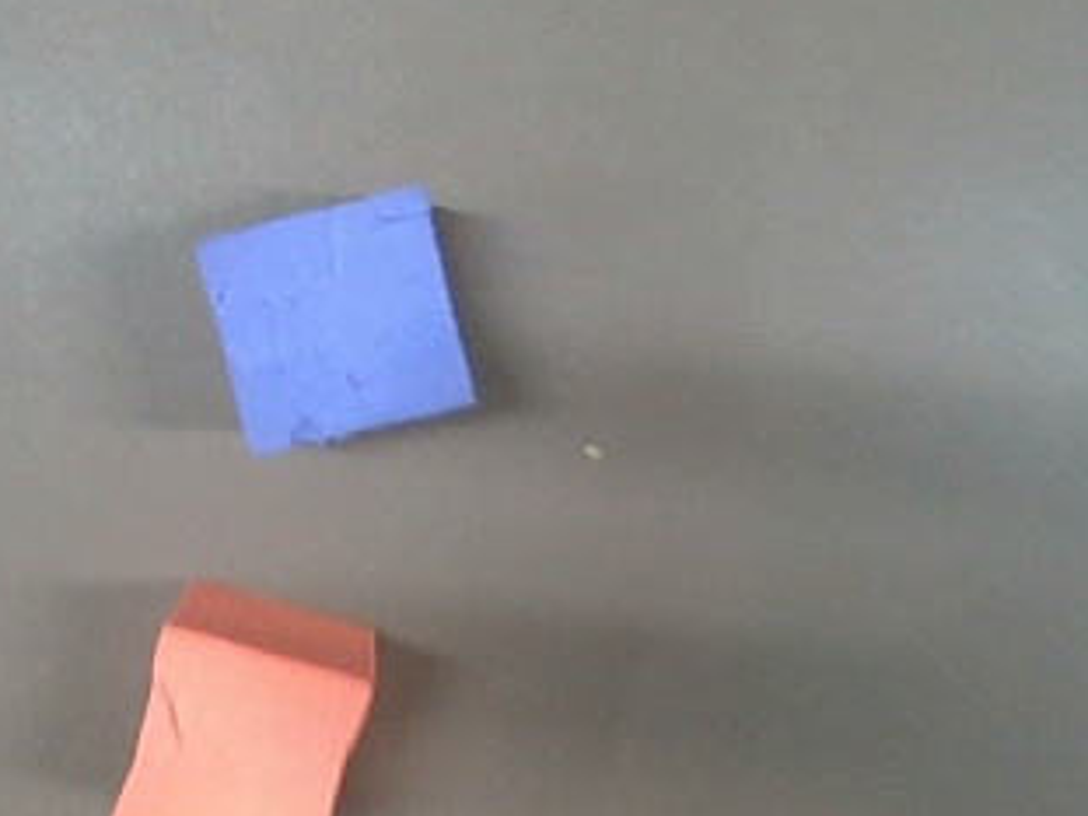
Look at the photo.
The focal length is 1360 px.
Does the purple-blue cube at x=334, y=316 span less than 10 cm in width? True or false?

true

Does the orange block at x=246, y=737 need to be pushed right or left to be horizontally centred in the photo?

right

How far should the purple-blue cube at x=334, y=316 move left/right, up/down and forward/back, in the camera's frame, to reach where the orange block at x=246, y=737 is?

2.5 cm left, 11.2 cm down, 1.5 cm forward

